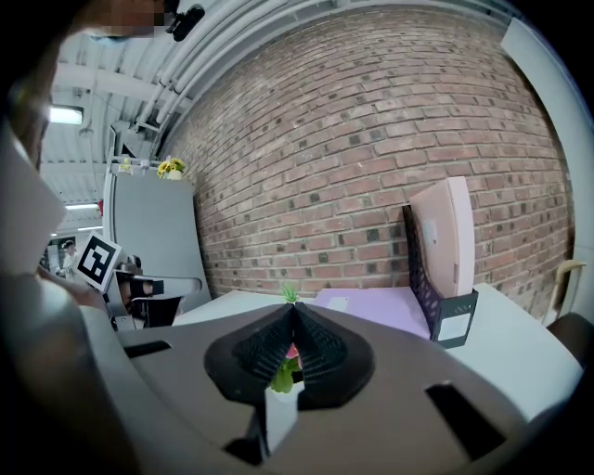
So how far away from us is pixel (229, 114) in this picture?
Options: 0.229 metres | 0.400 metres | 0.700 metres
0.700 metres
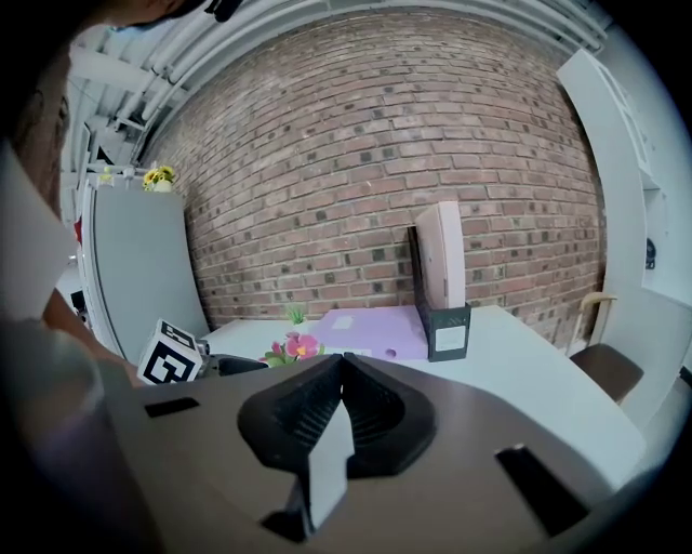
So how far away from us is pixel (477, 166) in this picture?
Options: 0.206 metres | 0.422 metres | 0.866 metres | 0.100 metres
0.422 metres
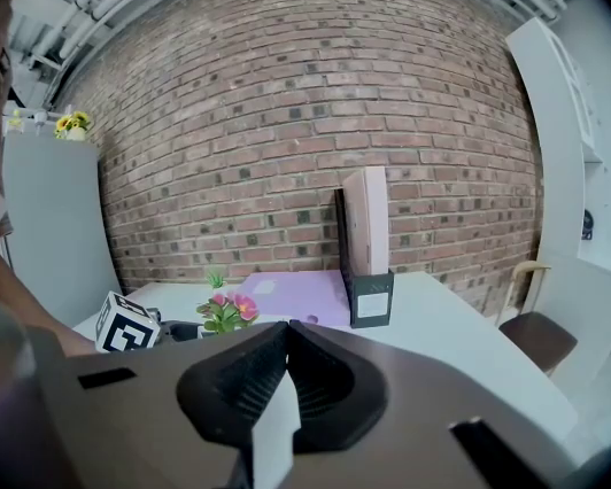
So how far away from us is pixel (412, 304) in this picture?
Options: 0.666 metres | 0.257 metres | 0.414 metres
0.414 metres
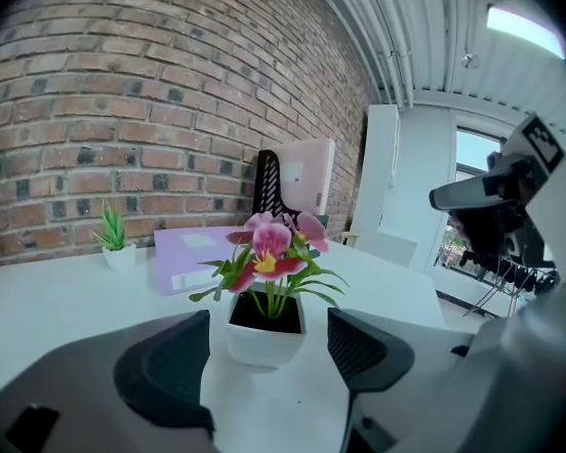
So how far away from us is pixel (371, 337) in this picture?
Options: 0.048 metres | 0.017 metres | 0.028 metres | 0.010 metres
0.048 metres
